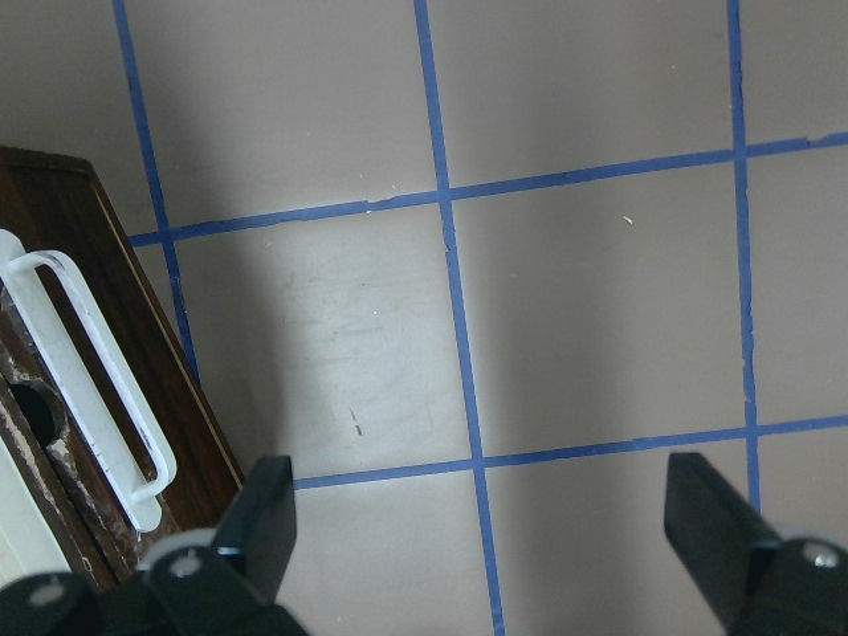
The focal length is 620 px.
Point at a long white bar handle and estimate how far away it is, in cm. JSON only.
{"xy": [137, 493], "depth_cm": 37.8}
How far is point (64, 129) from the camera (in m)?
0.504
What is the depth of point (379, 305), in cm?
52.7
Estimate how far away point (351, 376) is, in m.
0.540
